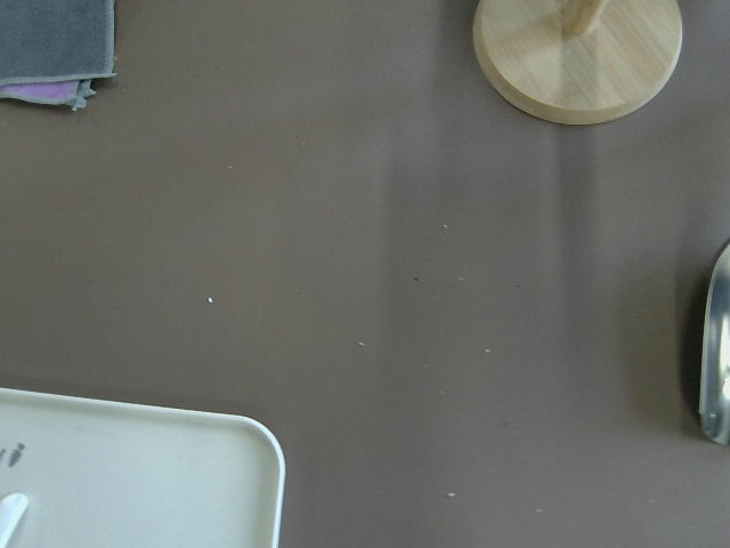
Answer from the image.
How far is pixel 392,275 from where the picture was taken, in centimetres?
Around 37.4 cm
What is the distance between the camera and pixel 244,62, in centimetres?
Around 42.2 cm
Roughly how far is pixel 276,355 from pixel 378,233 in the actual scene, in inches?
Around 4.4 in
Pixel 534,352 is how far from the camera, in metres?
Around 0.354 m
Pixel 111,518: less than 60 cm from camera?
Yep
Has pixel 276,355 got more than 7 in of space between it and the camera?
Yep
